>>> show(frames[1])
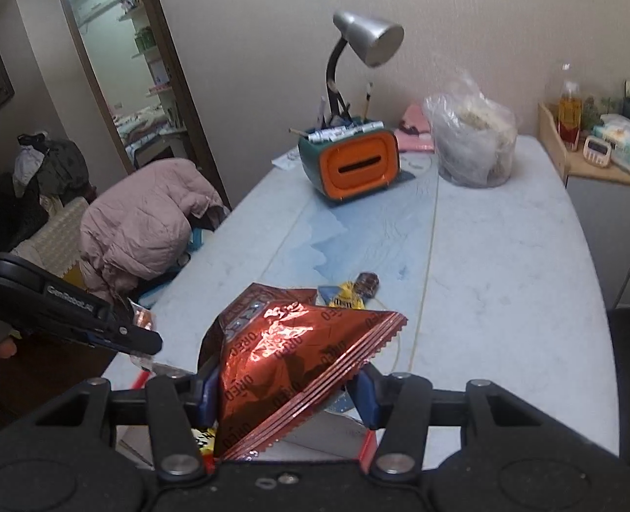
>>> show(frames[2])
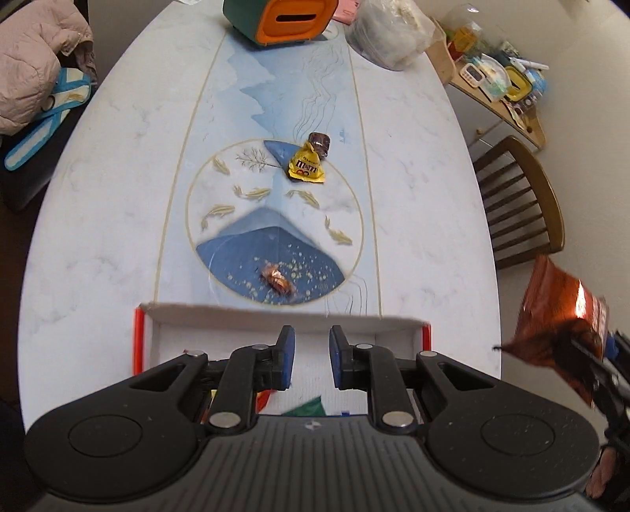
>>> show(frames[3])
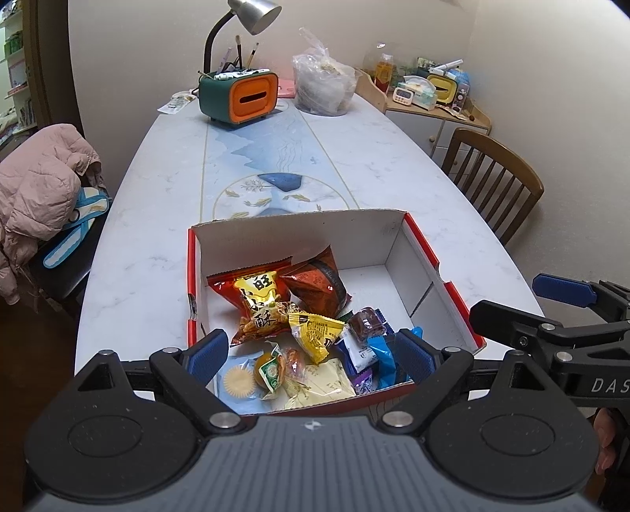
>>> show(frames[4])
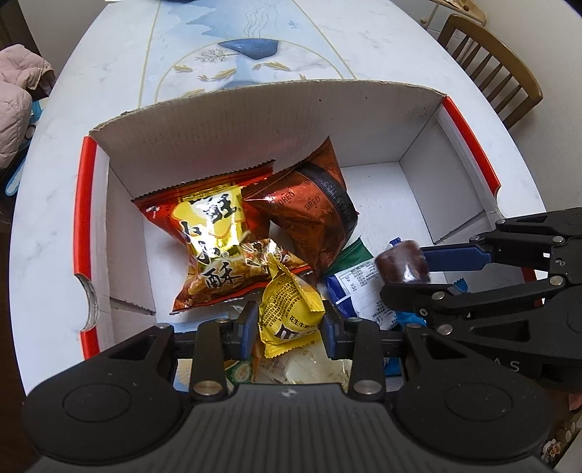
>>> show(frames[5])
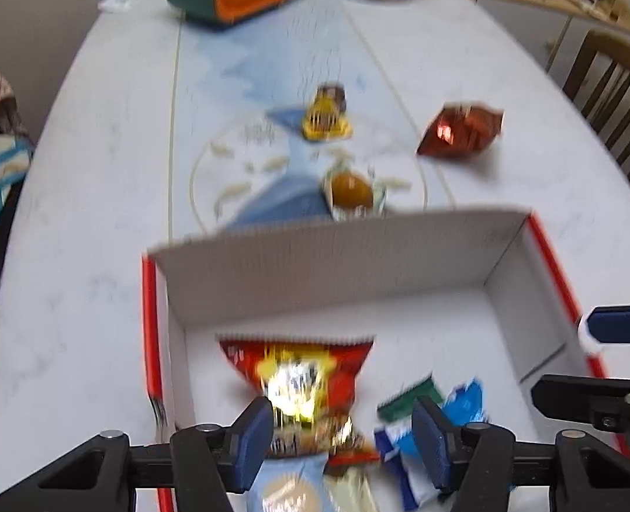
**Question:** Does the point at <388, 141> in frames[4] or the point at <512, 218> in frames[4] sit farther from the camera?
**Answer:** the point at <388, 141> in frames[4]

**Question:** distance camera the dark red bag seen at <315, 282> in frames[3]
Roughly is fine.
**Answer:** 0.34 m

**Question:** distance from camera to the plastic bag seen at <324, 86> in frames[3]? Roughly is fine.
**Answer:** 0.79 m

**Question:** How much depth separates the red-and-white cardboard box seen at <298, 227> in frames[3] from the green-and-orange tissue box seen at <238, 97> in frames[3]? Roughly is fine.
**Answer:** 0.31 m

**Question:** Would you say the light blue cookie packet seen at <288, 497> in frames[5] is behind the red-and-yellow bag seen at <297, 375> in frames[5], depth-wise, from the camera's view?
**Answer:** no

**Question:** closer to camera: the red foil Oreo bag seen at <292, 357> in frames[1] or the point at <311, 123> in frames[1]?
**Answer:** the red foil Oreo bag seen at <292, 357> in frames[1]

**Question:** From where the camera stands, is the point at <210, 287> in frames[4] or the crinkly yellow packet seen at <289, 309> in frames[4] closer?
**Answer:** the crinkly yellow packet seen at <289, 309> in frames[4]

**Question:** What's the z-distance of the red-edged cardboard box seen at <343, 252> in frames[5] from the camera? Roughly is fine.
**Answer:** 0.31 m

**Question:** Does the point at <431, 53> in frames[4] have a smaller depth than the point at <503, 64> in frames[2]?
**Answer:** yes

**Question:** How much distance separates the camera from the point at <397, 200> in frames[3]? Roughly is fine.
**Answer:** 0.59 m

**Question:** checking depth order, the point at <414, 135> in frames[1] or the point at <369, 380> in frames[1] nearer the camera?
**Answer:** the point at <369, 380> in frames[1]

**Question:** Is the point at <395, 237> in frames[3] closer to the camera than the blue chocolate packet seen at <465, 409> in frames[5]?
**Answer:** no

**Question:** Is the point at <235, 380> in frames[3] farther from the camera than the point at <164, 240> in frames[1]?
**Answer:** no

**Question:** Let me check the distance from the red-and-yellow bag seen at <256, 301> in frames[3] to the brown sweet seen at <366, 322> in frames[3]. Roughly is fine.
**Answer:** 0.12 m

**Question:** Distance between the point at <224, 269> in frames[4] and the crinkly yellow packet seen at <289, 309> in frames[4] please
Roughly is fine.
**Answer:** 0.05 m

